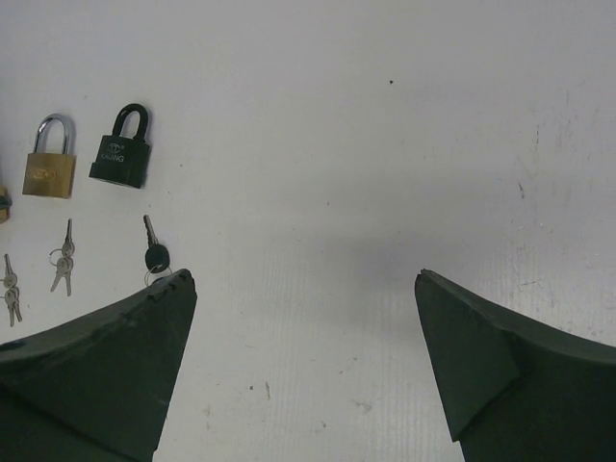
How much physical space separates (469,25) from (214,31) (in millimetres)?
245

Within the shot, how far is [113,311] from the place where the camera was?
0.098 meters

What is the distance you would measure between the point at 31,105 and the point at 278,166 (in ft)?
1.176

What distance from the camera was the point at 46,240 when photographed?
43.9 centimetres

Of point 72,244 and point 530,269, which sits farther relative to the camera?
point 72,244

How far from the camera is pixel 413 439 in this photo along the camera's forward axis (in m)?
0.288

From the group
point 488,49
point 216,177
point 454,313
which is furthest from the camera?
point 216,177

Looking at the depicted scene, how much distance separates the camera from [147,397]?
10.5 cm

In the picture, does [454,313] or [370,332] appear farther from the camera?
[370,332]

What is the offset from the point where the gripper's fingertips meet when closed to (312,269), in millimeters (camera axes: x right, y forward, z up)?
(4, 177, -14)

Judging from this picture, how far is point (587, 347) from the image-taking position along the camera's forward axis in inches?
2.99

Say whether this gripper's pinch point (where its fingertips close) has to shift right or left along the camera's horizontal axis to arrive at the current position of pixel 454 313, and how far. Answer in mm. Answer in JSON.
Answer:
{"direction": "right", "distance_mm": 45}

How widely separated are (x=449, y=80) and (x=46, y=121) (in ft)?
1.481

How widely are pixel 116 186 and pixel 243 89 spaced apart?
0.581 feet

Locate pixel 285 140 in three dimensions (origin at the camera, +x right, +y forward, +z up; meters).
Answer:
(-0.022, 0.345, 0.086)

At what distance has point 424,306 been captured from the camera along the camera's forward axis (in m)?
0.140

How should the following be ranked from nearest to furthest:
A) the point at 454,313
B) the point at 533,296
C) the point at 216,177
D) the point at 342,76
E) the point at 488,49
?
the point at 454,313, the point at 533,296, the point at 488,49, the point at 342,76, the point at 216,177

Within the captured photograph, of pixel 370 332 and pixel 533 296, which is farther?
pixel 370 332

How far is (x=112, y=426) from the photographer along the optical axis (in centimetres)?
8.7

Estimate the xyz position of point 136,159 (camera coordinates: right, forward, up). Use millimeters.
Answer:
(-176, 378, 76)

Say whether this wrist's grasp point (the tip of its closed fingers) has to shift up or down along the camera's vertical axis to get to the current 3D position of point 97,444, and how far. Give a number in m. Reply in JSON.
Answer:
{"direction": "down", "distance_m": 0.029}

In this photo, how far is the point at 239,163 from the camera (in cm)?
36.0

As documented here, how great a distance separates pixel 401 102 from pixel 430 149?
48 mm

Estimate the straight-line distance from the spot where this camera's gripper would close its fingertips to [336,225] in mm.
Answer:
176

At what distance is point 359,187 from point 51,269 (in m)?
0.371

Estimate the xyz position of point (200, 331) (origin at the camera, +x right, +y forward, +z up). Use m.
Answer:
(-0.105, 0.359, -0.094)

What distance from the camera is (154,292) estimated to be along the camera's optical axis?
0.115 metres
